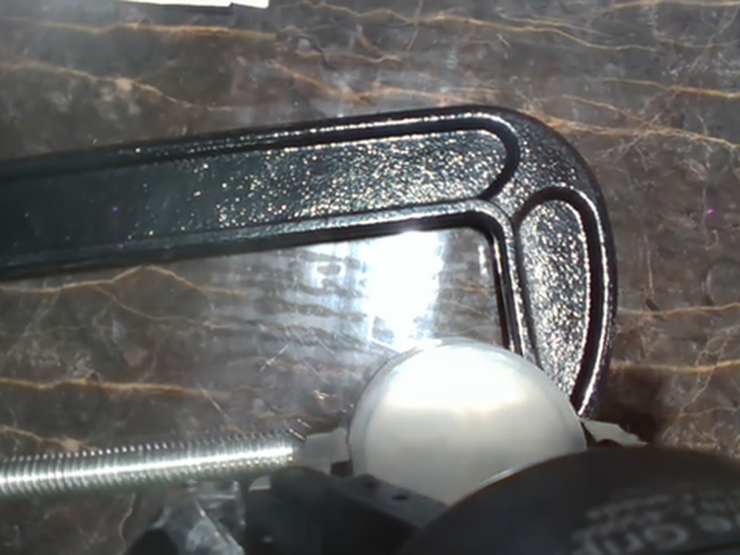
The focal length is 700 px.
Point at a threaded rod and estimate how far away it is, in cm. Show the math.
Pixel: (125, 469)
Edges: (112, 449), (116, 490)
Apparent size = sqrt((116 - 112)**2 + (490 - 449)**2) = 41 px
Actual size ~ 1.5 cm
Distance = focal length * actual size / apparent size = 700 * 1.5 / 41 = 25.6 cm
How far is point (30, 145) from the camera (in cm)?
28.7
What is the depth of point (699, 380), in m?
0.269
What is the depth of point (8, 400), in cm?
27.9
